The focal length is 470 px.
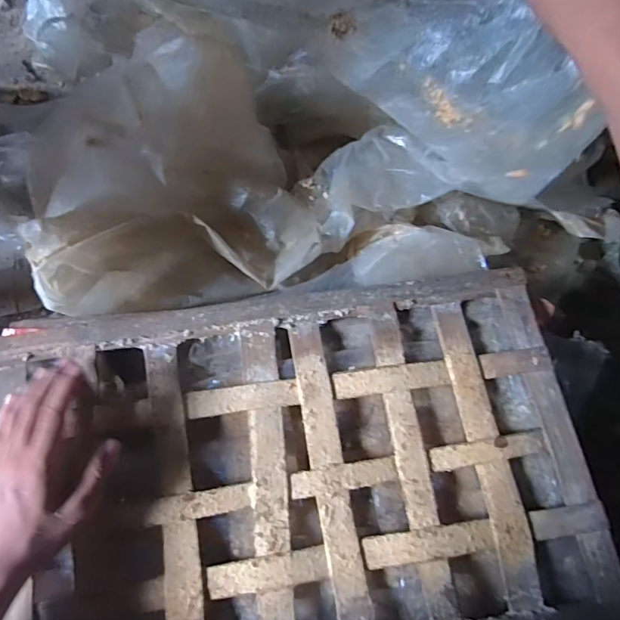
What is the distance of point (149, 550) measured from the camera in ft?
1.262

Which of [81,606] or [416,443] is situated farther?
[416,443]

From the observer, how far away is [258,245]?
0.567 metres

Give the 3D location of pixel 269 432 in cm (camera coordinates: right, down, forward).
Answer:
(-4.0, 11.7, 43.7)

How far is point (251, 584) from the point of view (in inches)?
15.35

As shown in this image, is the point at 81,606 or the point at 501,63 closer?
the point at 81,606

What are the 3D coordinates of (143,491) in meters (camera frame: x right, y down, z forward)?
(-0.150, 0.162, 0.399)

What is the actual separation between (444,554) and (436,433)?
11.1 centimetres

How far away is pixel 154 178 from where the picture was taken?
48.3 centimetres

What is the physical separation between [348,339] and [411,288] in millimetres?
84

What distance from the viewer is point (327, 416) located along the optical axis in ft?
1.475

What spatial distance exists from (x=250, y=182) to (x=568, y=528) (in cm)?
47.9

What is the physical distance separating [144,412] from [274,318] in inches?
6.04

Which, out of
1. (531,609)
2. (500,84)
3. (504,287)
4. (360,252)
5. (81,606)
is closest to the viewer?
(81,606)

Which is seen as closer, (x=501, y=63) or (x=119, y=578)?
(x=119, y=578)

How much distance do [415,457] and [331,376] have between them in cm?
10.8

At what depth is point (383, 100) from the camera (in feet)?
1.681

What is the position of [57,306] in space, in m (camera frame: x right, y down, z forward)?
(-0.249, -0.003, 0.435)

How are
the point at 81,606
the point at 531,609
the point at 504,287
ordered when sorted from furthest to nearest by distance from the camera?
1. the point at 504,287
2. the point at 531,609
3. the point at 81,606

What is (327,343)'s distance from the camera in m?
0.488

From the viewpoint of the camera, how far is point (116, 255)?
47.0 centimetres

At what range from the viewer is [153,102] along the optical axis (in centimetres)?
49.3

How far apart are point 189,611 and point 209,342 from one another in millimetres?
236
